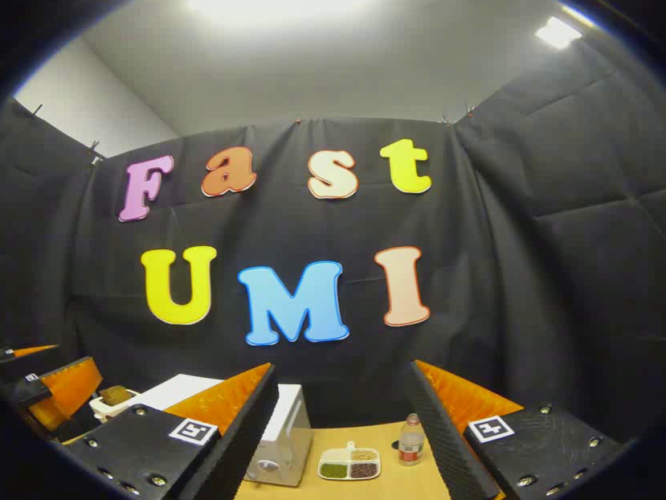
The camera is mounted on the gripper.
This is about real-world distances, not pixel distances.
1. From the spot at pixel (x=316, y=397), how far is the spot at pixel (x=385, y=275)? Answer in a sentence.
The distance of the spot at pixel (x=316, y=397) from the spot at pixel (x=385, y=275) is about 21.2 in.
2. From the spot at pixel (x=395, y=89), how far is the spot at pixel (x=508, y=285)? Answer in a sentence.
The distance of the spot at pixel (x=395, y=89) from the spot at pixel (x=508, y=285) is about 81.8 in.
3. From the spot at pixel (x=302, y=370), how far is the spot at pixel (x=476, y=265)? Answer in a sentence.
The distance of the spot at pixel (x=302, y=370) from the spot at pixel (x=476, y=265) is about 28.4 in.
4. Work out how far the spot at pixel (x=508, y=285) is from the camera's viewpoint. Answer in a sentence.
The spot at pixel (x=508, y=285) lies at roughly 25.5 in from the camera.
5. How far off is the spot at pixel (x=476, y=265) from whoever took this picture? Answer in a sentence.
The estimated depth of the spot at pixel (x=476, y=265) from the camera is 31.0 in.
